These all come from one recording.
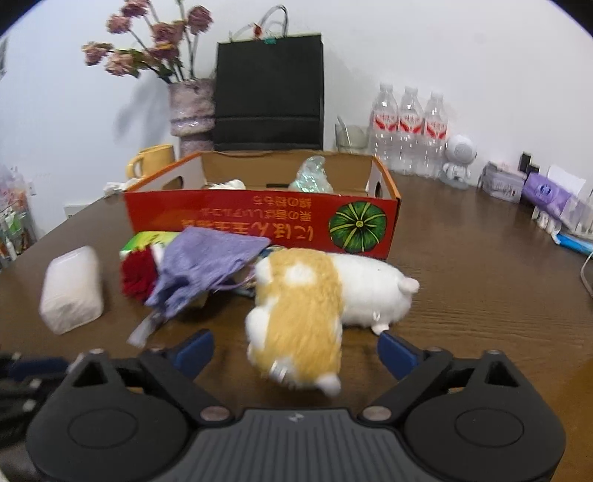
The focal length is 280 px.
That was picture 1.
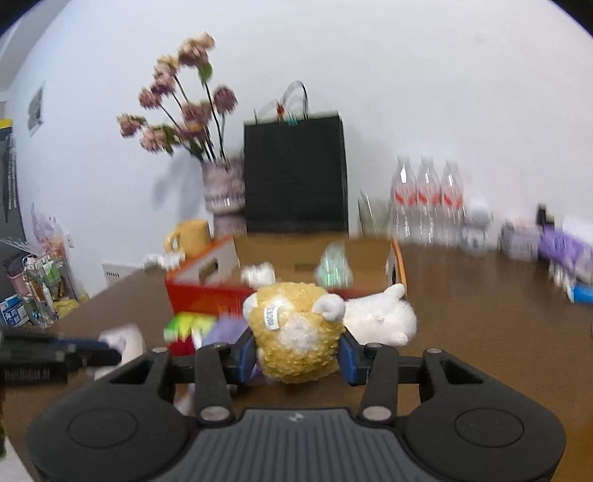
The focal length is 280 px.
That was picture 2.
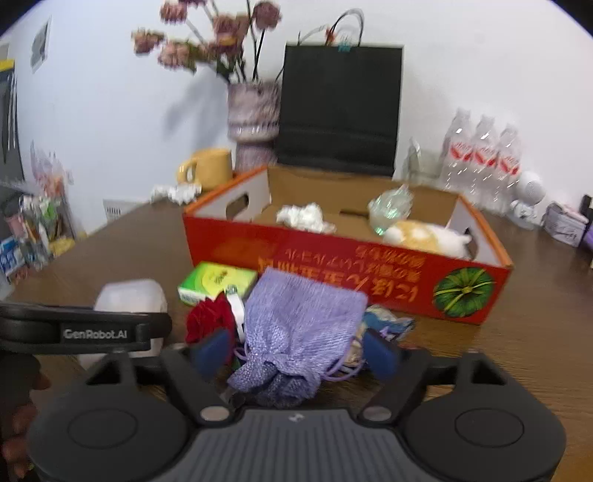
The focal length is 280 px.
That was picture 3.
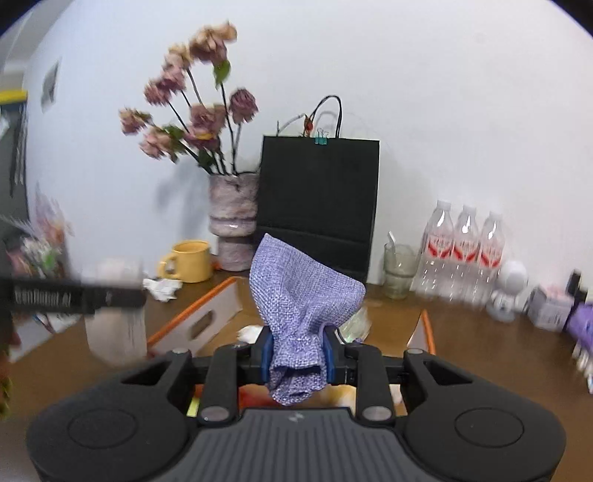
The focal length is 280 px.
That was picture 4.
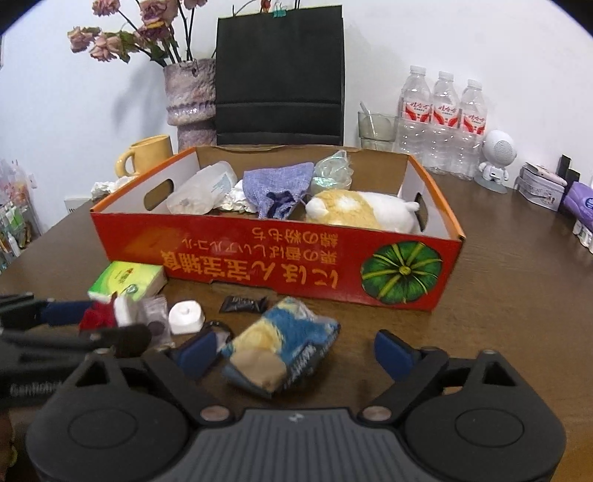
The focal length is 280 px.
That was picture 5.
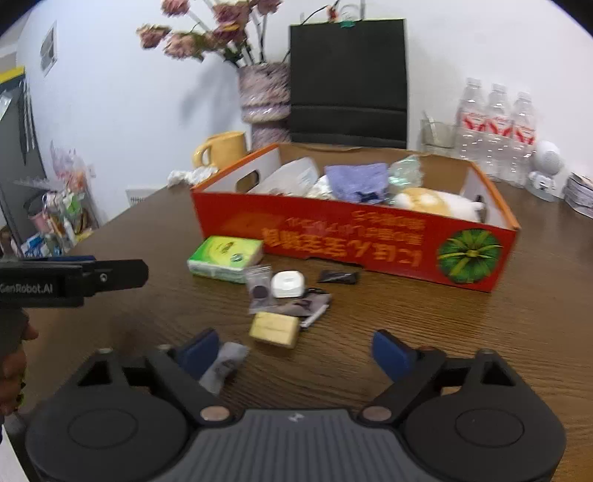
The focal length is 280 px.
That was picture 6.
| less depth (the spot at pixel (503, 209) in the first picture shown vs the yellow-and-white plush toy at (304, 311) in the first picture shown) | The yellow-and-white plush toy at (304, 311) in the first picture shown |
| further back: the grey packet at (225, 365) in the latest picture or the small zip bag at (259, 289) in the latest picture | The small zip bag |
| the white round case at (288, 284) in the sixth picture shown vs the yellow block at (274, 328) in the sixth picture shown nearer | The yellow block |
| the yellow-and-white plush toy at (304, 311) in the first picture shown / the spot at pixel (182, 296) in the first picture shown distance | 8.5 centimeters |
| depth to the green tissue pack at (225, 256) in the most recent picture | 26.4 centimeters |
